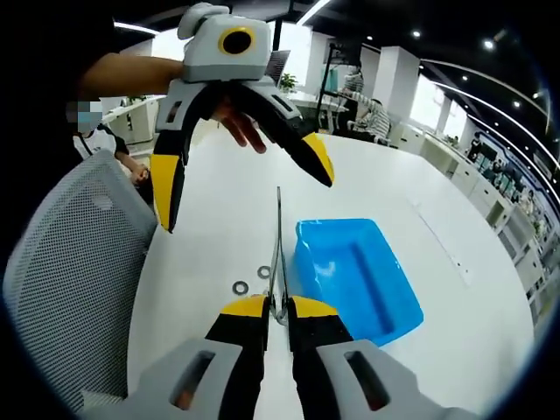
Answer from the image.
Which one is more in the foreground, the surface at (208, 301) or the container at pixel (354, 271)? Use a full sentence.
Of the container at pixel (354, 271) and the surface at (208, 301), the one nearer the lens is the surface at (208, 301).
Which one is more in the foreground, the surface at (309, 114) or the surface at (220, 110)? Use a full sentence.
Of the surface at (220, 110) and the surface at (309, 114), the one nearer the lens is the surface at (220, 110).
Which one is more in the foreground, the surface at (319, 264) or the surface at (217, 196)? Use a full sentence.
Of the surface at (217, 196) and the surface at (319, 264), the one nearer the lens is the surface at (319, 264).
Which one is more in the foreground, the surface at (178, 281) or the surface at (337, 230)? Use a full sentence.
Of the surface at (337, 230) and the surface at (178, 281), the one nearer the lens is the surface at (178, 281).
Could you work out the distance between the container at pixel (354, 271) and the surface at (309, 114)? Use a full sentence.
The surface at (309, 114) lies at a distance from the container at pixel (354, 271) of about 2626 mm.
